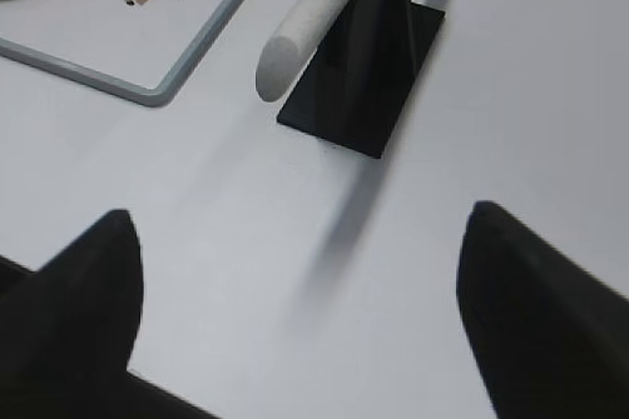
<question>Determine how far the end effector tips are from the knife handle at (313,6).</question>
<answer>It measures 19.0 cm.</answer>
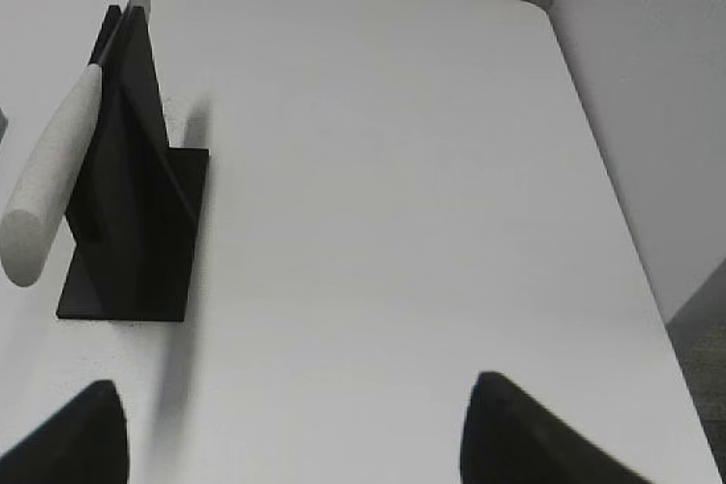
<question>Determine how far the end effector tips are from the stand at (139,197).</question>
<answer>It measures 30.9 cm.</answer>
